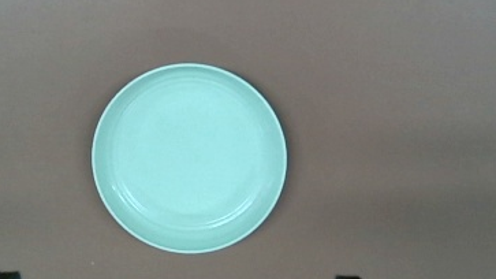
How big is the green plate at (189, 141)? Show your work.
Actual span: about 19.9 cm
Opposite edges: (92, 158), (286, 158)
Span in the image = 286 - 92 = 194 px
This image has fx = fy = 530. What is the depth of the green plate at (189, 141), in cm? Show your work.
Distance = focal length * actual span / span in the image = 530 * 19.9 / 194 = 54.4 cm
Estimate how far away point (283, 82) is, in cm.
54.9
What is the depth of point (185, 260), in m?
0.580
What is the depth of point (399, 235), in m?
0.567
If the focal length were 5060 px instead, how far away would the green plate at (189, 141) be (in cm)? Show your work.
Distance = focal length * actual span / span in the image = 5060 * 19.9 / 194 = 519.0 cm
